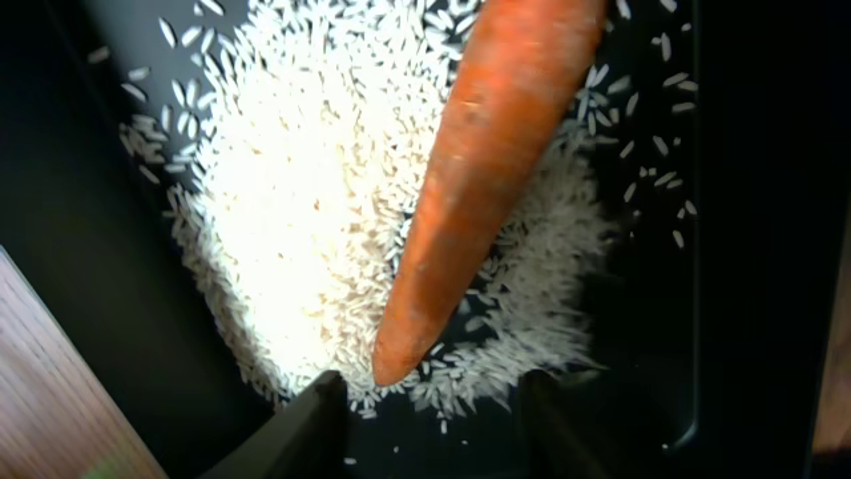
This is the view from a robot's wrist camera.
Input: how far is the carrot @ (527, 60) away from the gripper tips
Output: 7.6 centimeters
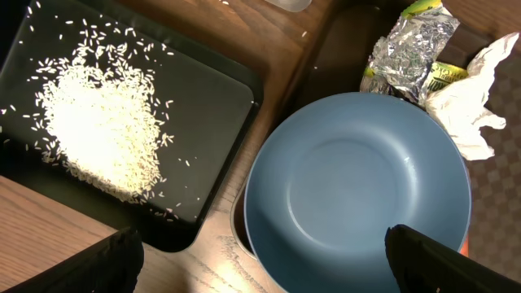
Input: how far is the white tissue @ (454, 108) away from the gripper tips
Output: 24.3 centimeters
